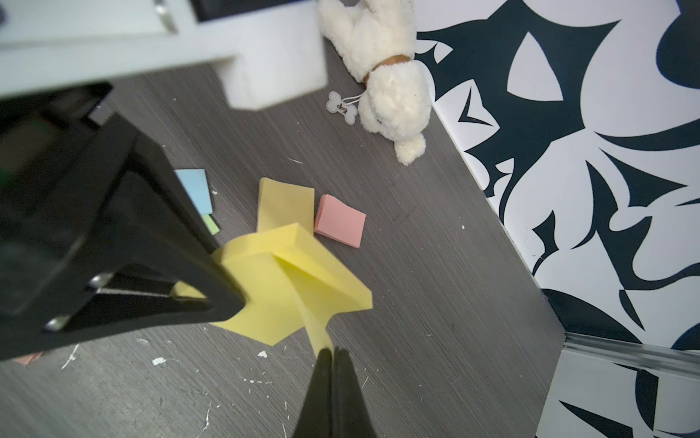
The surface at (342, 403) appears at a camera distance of 7 cm.
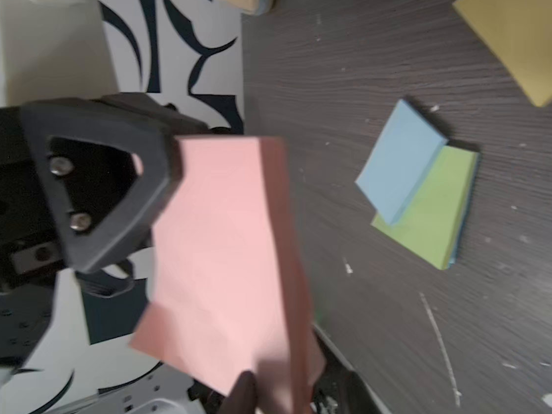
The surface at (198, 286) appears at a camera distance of 11 cm.
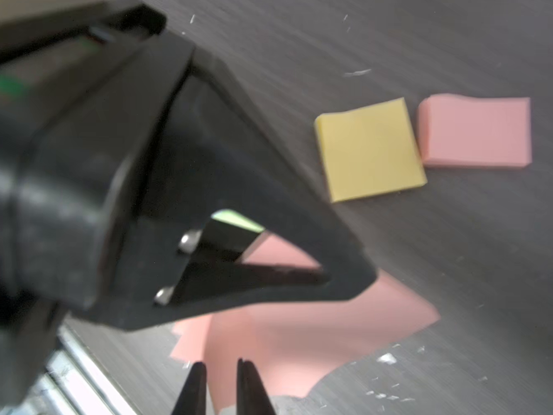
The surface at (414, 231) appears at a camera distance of 26 cm.
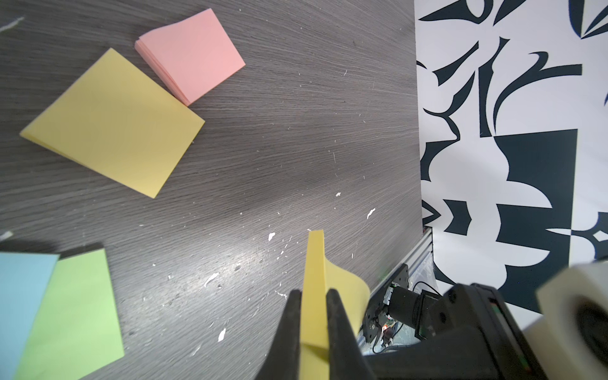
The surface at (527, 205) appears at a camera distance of 53 cm.
